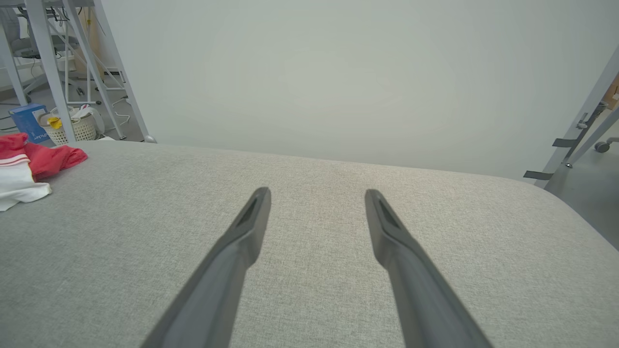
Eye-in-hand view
How far is pixel 532,276 to the shirt at 43,156?
1) 38.7 cm
2) 66.7 cm
2
Could you estimate how far the shirt at 43,156 is from the camera?
1) 61.1 cm
2) 19.9 cm
3) 107.1 cm
4) 34.9 cm
4
Let me know the depth of pixel 138,115.
1) 140.4 cm
2) 72.0 cm
2
Estimate how far from the lens pixel 162,47 is.
1) 8.7 cm
2) 16.4 cm
3) 58.5 cm
4) 31.0 cm
3
Say whether pixel 347,94 is located less than 30 cm from the camera that shot this.
1) Yes
2) No
2
Distance of pixel 324,21 relative to pixel 138,115?
1) 132.8 cm
2) 284.2 cm
3) 62.1 cm
4) 29.0 cm
3
